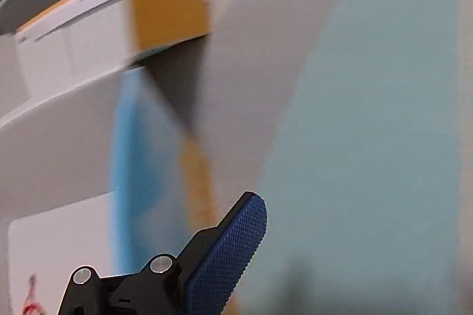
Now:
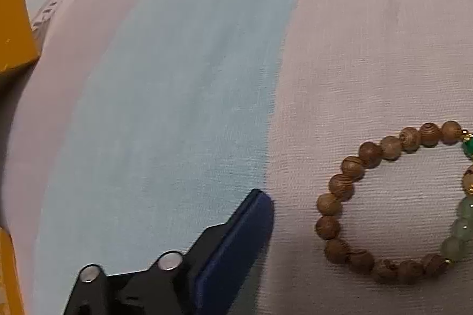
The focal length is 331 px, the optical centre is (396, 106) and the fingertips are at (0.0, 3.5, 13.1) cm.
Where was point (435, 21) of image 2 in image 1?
out of view
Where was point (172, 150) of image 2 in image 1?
[401, 131]
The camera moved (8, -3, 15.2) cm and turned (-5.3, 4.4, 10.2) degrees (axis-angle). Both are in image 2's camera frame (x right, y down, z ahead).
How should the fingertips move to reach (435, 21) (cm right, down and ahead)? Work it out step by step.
Match in image 1: out of view, so can't triangulate
Depth: about 15.8 cm
Right of the camera = (x - centre x) * depth / focal length = (435 - 396) * 15.8 / 331 = 1.9 cm
Down from the camera = (y - centre y) * depth / focal length = (21 - 106) * 15.8 / 331 = -4.1 cm
From the fingertips = (right, down, depth) - fingertips = (1.9, -4.1, 15.8) - (0.0, 3.5, 13.1) = (1.9, -7.6, 2.7) cm
If I closed now, would that point be between the fingertips? no
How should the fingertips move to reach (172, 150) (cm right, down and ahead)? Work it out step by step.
Match in image 1: (401, 131)
Lens distortion: too large to triangulate
Depth: about 11.9 cm
Right of the camera: about -9.7 cm
Down from the camera: about 1.9 cm
From the fingertips = (right, down, depth) - fingertips = (-9.7, 1.9, 11.9) - (0.0, 3.5, 13.1) = (-9.7, -1.6, -1.2) cm
If I closed now, would that point be between the fingertips? no
